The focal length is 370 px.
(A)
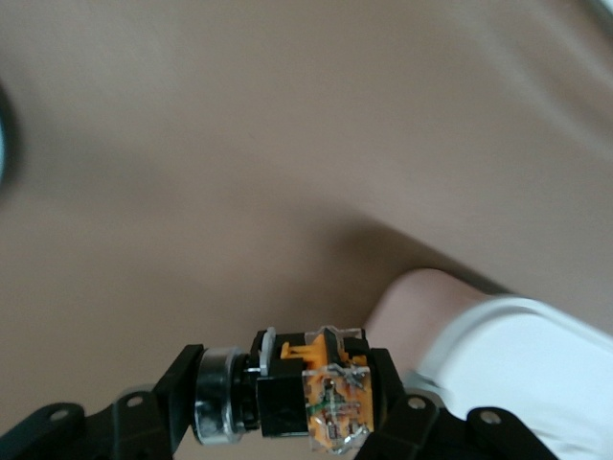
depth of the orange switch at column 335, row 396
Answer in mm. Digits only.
129
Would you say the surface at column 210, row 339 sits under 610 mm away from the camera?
Yes.
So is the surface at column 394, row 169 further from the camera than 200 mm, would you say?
Yes.
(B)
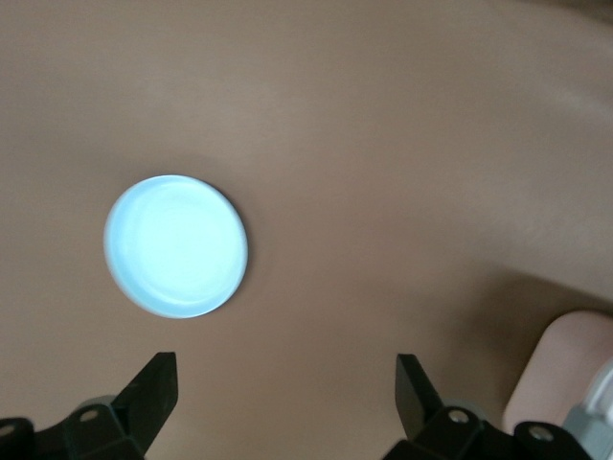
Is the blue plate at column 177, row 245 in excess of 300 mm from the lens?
Yes.
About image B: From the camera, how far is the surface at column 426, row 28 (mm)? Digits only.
413
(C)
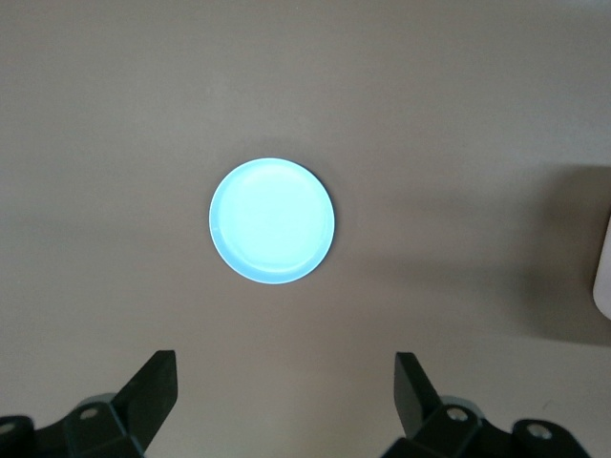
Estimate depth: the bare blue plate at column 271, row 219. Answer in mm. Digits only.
553
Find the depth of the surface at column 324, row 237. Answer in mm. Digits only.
543
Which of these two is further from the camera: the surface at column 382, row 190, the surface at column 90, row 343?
surface at column 90, row 343
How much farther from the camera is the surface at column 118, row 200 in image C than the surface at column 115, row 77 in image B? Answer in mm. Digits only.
118
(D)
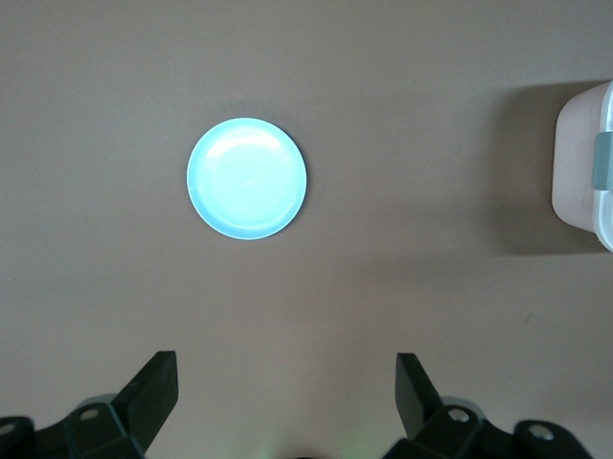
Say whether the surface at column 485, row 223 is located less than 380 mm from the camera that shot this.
No.
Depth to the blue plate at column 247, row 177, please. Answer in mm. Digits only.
581
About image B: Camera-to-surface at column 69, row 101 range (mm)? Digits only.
472
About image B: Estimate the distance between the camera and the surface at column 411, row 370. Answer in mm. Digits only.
134
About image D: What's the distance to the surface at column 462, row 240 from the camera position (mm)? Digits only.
588
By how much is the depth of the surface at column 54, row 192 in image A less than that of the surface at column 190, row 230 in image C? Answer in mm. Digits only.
246
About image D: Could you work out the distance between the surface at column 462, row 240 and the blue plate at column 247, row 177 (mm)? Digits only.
353
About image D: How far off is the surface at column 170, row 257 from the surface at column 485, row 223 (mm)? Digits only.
514
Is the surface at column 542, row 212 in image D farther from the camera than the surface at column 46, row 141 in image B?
Yes.
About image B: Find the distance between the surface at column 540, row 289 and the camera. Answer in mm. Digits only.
448
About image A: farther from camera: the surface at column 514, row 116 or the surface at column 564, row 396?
surface at column 514, row 116
